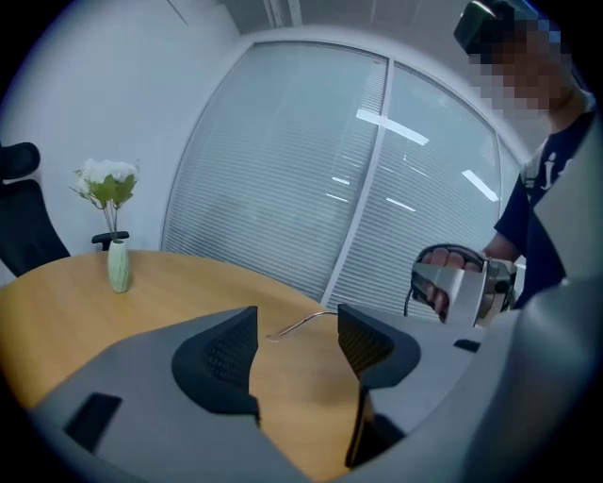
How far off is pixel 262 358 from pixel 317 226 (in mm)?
537

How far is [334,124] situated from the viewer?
600 millimetres

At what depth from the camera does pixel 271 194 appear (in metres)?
0.658

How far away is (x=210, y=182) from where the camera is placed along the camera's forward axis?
0.684 meters

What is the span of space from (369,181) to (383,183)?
8.1 centimetres

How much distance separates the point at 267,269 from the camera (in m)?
0.684

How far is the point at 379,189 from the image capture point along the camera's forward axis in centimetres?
60.3

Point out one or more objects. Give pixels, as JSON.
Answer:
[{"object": "black chair", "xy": [19, 218]}]

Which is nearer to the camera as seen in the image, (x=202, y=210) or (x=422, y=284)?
(x=422, y=284)

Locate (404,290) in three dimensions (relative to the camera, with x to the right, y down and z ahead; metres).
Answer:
(0.543, 0.263, 0.628)

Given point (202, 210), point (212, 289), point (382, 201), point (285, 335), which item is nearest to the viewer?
point (285, 335)

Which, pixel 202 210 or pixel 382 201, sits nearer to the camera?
pixel 382 201

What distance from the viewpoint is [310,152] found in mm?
625

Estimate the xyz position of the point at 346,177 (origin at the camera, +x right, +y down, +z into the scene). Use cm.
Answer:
(21.1, -29.2, 61.9)

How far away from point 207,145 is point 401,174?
1089 millimetres

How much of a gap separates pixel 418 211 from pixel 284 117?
0.857 meters

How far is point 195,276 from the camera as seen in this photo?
1.338 ft

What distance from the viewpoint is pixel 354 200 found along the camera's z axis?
2.036ft
